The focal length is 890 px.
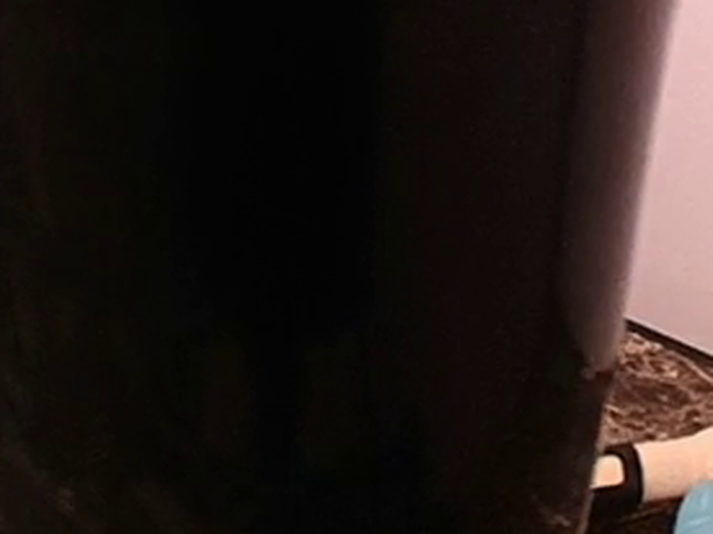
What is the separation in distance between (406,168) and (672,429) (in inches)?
21.85

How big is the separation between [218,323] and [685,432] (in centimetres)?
55.6

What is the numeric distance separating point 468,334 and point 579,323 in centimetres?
1.0

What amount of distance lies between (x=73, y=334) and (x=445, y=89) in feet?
0.081

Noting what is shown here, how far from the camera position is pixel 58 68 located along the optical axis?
0.142ft

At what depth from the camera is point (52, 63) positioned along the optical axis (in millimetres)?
43

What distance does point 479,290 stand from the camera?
5.1 centimetres

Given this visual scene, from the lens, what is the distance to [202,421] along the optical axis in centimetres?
4.9

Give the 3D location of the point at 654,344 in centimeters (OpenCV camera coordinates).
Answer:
(22.1, 5.9, 63.1)

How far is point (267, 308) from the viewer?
0.156 ft

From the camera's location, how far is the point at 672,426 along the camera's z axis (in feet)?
1.812

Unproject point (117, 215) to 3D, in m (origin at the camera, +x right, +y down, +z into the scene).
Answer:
(-0.013, -0.003, 0.046)

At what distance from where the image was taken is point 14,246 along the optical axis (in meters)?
0.048

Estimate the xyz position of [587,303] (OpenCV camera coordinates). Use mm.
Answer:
(15, 2, 57)

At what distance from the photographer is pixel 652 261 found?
0.643m

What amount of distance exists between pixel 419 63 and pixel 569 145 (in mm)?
12

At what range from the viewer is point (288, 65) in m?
0.043
